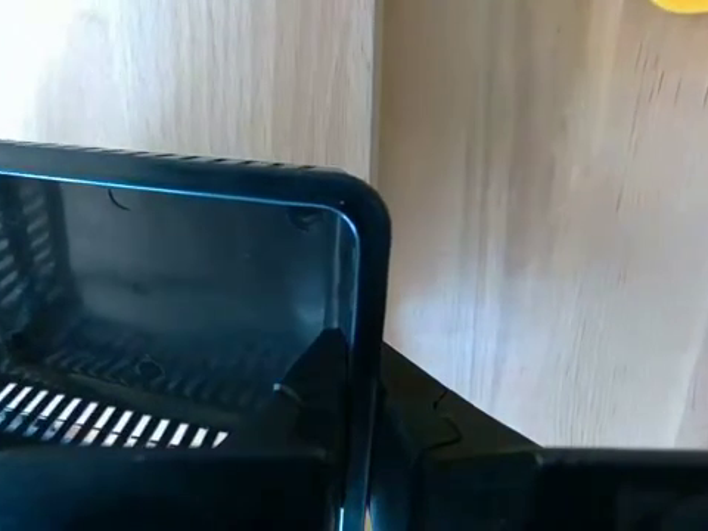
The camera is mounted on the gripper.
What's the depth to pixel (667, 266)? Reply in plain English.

Estimated at 7.0 in.

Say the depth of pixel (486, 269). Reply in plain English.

Roughly 7.6 in from the viewpoint.

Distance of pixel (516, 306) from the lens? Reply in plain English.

About 7.6 in from the camera.

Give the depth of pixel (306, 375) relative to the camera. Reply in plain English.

Looks like 3.1 in.

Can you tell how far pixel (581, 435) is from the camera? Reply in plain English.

I'd say 7.9 in.

